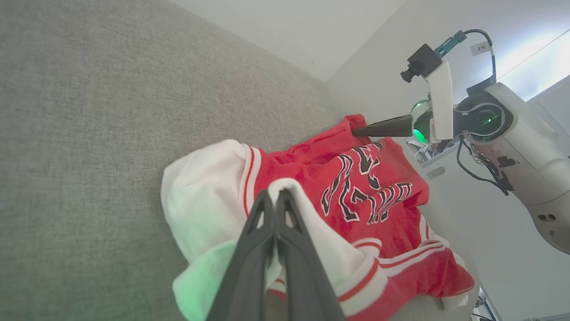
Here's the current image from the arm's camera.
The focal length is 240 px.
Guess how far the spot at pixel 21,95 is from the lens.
4.6 inches

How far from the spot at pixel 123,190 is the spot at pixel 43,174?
1.4 inches

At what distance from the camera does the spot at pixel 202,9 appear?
18.3 inches

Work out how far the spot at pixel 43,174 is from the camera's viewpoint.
4.2 inches

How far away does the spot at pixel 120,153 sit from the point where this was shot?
5.3 inches

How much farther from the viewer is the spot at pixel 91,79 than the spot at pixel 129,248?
1.1 inches

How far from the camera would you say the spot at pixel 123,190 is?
5.0 inches

